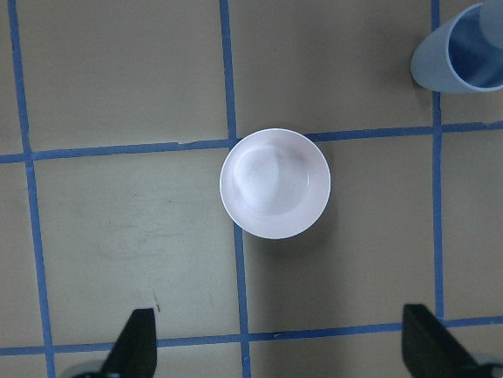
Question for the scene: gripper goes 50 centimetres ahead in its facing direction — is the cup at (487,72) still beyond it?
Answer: No.
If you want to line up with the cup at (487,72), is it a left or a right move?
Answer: Right.
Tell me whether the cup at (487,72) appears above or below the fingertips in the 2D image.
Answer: Above.
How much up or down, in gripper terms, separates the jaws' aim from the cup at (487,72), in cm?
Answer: Up: 12.8 centimetres.
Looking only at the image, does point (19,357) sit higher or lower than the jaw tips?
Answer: Lower.
